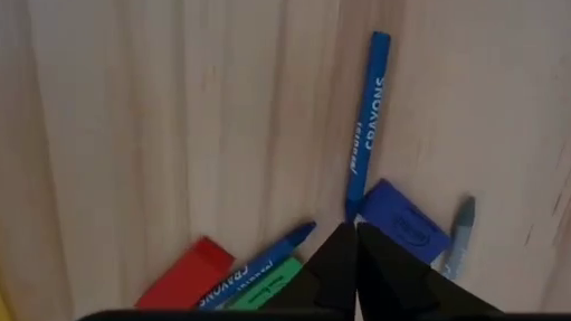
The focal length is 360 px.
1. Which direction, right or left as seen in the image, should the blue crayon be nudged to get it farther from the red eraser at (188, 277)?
right
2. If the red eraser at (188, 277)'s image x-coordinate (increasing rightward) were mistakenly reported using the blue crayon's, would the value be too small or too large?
too large
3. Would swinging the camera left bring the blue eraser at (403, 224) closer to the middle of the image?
no
